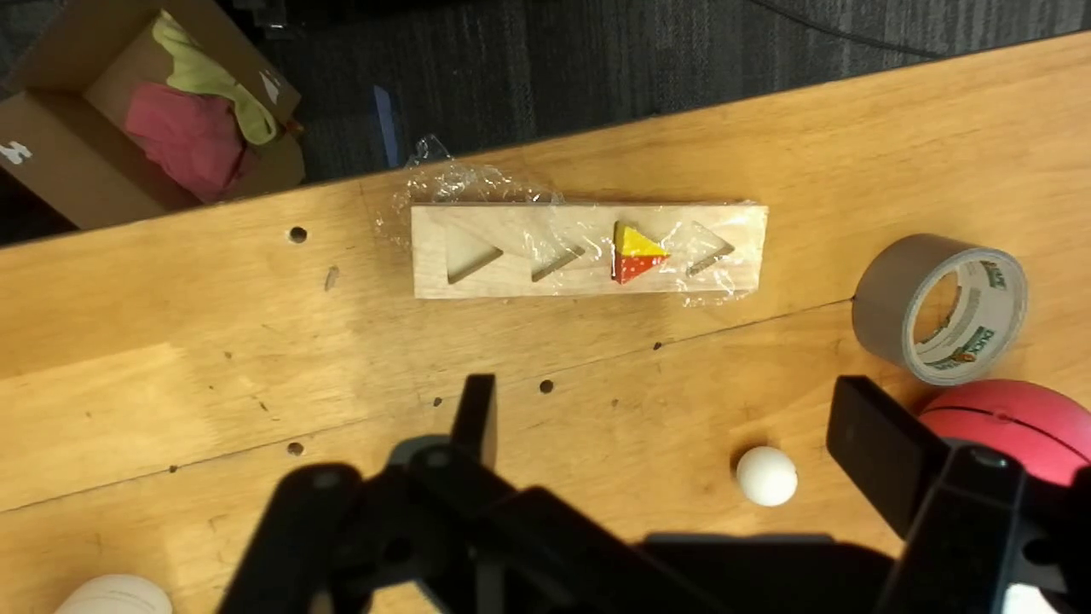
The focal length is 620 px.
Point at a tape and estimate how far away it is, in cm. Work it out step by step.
Location: (956, 355)
Edge pixels: (869, 266), (1012, 342)
Apparent size = √((1012 − 869)² + (342 − 266)²) = 162 px
Physical size ≈ 10.2 cm
Depth = focal length × physical size / apparent size = 620 × 10.2 / 162 = 39.0 cm
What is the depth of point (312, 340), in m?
0.37
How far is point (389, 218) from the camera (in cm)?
35.7
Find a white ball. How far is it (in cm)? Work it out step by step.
Location: (767, 476)
Edge pixels: (753, 448), (781, 503)
Apparent size = √((781 − 753)² + (503 − 448)²) = 62 px
Physical size ≈ 4.1 cm
Depth = focal length × physical size / apparent size = 620 × 4.1 / 62 = 41.0 cm
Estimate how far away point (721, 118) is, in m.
0.38
